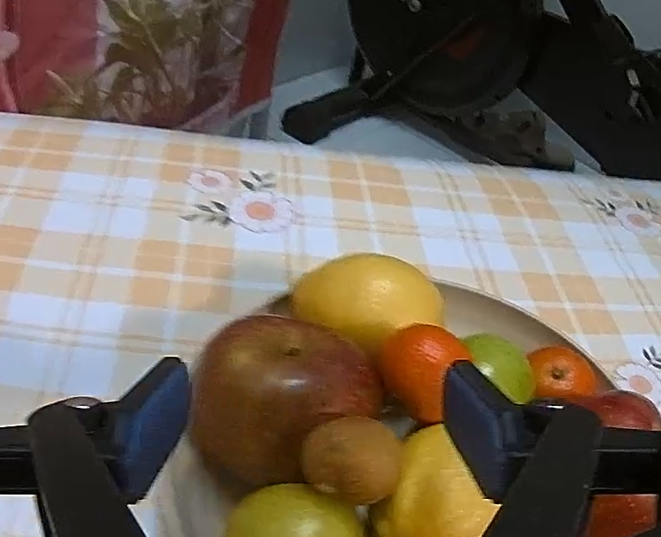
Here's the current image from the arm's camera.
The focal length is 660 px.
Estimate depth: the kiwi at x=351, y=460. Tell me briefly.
About 189 millimetres from the camera.

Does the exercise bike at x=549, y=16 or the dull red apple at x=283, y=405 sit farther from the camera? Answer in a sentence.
The exercise bike lies farther out.

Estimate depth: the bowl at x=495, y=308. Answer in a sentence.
It's about 307 millimetres away.

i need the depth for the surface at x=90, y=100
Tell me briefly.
About 733 millimetres.

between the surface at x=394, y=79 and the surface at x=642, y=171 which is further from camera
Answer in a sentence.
The surface at x=394, y=79 is farther.

